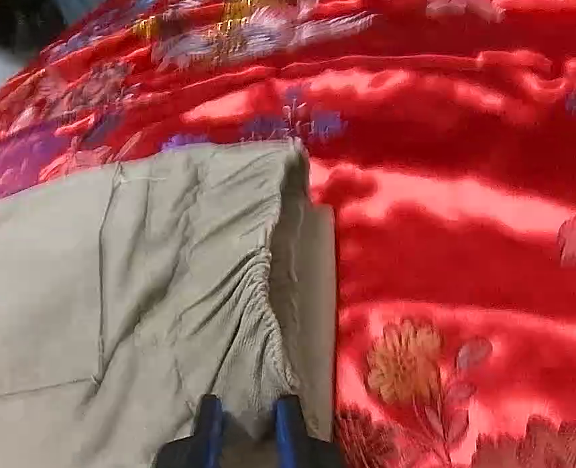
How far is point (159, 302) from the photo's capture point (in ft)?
0.514

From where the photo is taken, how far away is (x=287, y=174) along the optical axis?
0.186 meters

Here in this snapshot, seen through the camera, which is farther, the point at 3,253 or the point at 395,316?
the point at 3,253

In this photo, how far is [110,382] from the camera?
139mm

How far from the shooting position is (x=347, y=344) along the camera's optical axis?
158 millimetres

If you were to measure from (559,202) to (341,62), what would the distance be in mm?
200

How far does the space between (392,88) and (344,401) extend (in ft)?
0.675

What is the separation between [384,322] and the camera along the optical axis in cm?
16.0

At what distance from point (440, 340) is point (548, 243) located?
0.229 ft

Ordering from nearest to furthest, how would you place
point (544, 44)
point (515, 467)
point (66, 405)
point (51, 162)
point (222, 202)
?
point (515, 467) < point (66, 405) < point (222, 202) < point (544, 44) < point (51, 162)

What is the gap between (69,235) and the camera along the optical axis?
19.3 centimetres

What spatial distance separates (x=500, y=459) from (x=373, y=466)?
0.150 feet

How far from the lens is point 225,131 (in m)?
0.282

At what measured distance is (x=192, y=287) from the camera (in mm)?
156

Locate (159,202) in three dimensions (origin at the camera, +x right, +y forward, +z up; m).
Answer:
(-0.060, 0.189, 0.016)

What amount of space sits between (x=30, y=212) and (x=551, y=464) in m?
0.289

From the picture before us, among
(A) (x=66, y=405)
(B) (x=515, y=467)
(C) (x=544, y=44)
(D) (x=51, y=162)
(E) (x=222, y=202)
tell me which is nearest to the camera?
(B) (x=515, y=467)

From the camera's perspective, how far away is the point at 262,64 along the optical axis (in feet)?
1.130

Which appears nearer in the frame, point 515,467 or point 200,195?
point 515,467

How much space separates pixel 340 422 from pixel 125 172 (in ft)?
0.546

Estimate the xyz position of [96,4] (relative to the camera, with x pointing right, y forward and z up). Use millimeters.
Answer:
(-1118, 2071, 1480)

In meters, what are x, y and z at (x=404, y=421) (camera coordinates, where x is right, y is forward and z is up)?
(0.043, 0.132, -0.065)
